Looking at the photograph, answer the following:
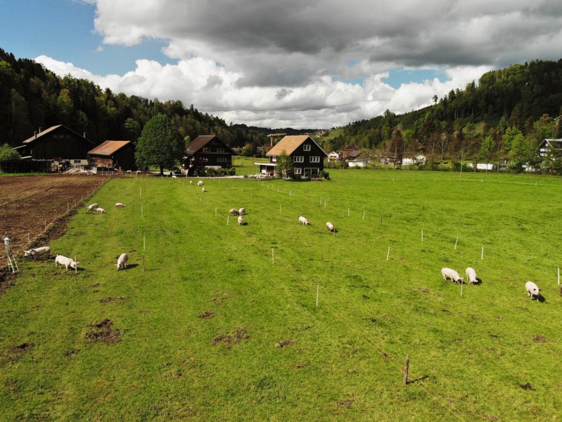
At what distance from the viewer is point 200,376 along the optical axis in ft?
39.2

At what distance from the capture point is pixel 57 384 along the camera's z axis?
11365 mm

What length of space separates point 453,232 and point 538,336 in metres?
18.1

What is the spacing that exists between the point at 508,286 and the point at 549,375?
8.94 m

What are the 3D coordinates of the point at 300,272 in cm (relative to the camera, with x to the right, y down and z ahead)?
(118, 367, 2122)

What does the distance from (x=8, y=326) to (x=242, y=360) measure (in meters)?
9.66

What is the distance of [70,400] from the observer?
35.4ft

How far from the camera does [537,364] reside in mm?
13077

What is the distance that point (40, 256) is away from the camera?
22.2 metres

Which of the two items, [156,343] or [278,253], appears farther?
[278,253]

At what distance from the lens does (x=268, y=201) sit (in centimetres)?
4592

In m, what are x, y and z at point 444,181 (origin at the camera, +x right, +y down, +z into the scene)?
(35.53, -6.46, 75.21)

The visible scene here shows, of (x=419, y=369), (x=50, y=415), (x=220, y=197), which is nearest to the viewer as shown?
(x=50, y=415)

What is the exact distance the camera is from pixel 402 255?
983 inches

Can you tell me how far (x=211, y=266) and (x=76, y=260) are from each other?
338 inches

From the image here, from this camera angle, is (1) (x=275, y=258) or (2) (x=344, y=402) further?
(1) (x=275, y=258)

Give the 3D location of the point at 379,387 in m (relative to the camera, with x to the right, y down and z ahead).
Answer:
(3.24, 5.78, 11.68)

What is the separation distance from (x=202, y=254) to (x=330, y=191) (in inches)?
1444

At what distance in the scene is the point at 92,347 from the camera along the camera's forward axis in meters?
13.3

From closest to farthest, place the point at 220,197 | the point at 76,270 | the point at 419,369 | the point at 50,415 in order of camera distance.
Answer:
the point at 50,415 < the point at 419,369 < the point at 76,270 < the point at 220,197

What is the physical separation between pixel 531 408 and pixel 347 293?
29.2 ft

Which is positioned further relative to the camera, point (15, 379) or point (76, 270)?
point (76, 270)

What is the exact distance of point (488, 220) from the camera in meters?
36.4
